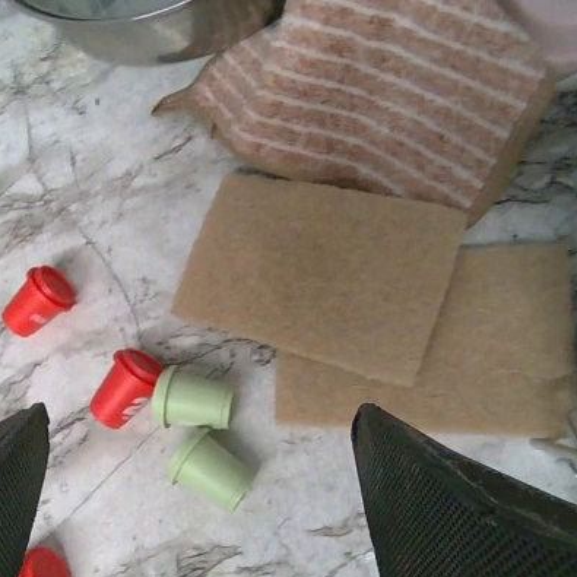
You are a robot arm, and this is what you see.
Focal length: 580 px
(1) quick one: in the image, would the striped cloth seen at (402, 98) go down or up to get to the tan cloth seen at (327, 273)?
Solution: down
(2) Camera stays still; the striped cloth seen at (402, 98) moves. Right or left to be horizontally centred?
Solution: left
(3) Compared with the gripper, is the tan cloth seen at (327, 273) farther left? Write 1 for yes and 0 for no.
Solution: 0
